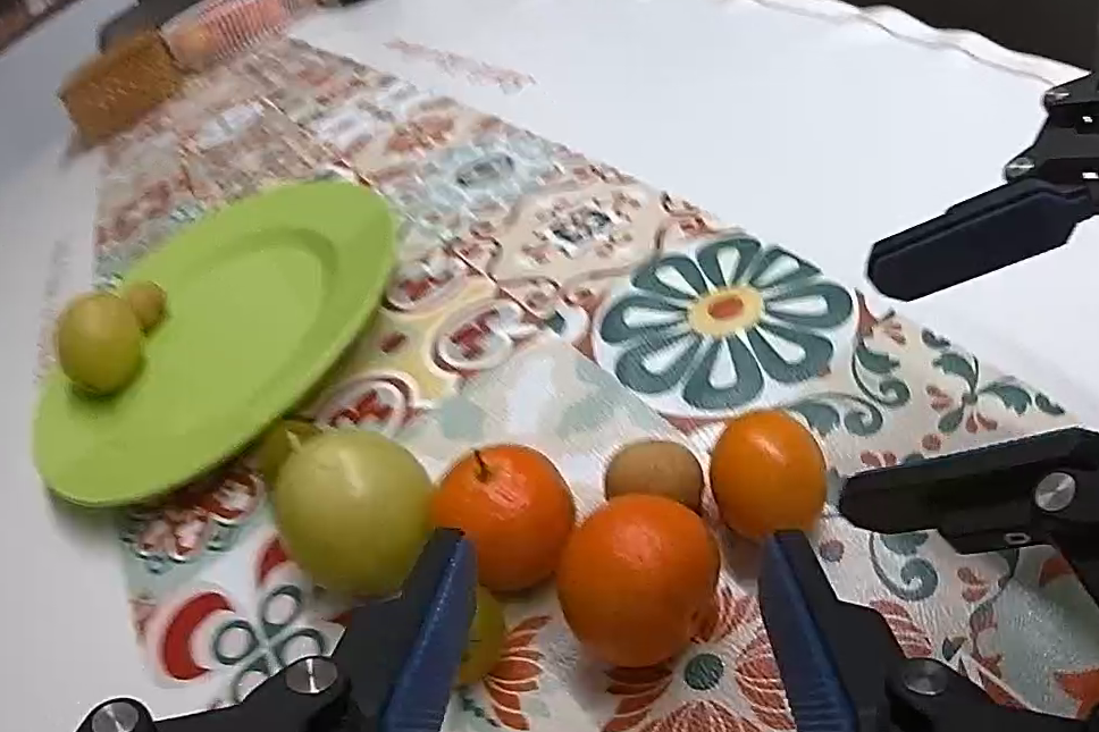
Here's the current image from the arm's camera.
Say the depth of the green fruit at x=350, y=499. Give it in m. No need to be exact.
0.17 metres
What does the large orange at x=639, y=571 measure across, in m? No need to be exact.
0.04 metres
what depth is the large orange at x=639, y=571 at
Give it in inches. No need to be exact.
6 inches
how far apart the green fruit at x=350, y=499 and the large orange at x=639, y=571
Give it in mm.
81 millimetres
